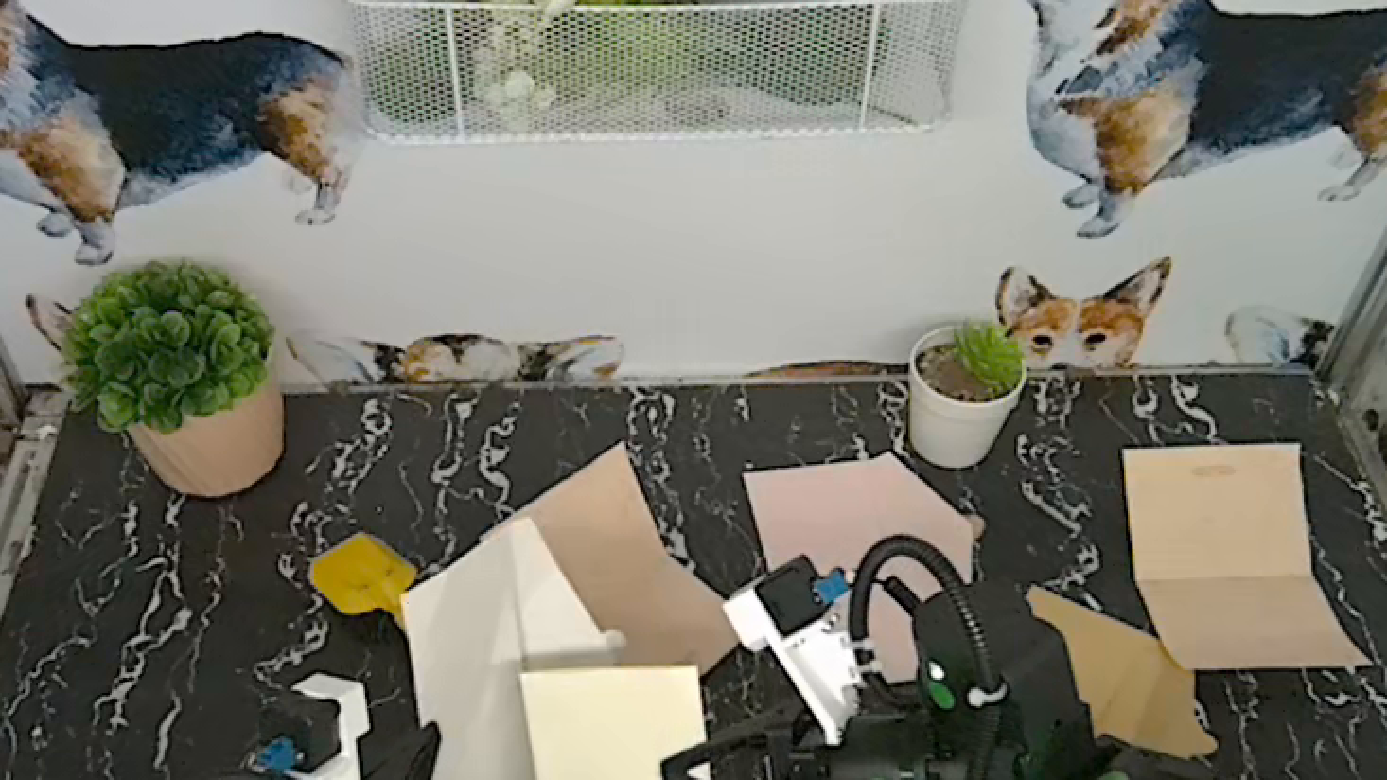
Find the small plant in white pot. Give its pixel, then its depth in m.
(965, 377), 1.131 m
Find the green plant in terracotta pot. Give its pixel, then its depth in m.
(173, 358), 1.036 m
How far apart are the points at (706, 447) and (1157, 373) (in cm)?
41.9
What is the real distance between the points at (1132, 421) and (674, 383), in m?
0.398
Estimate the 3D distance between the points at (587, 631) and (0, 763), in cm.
44.7
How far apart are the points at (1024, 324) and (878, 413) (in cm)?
15.7
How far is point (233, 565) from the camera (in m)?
1.126
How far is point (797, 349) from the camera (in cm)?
126.9
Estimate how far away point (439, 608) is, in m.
0.799
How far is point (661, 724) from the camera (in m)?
0.786
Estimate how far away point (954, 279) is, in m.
1.217
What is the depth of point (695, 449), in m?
1.201
